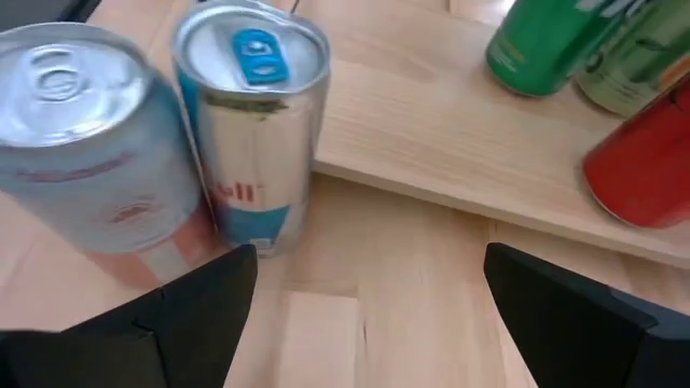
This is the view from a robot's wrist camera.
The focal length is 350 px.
Input: Turn the image a quarter turn anticlockwise: which of the red can at (638, 162) or the green can at (640, 64) is then nearer the left-hand edge?
A) the red can
B) the green can
Output: B
Input: If grasping right here misses the green can at (640, 64), was the gripper too far to the right or left in the camera view?
A) left
B) right
Output: A
Input: From the camera's view, which way would the red can at (638, 162) have to be slid to move it toward the gripper, right or left?
A) right
B) left
Output: B
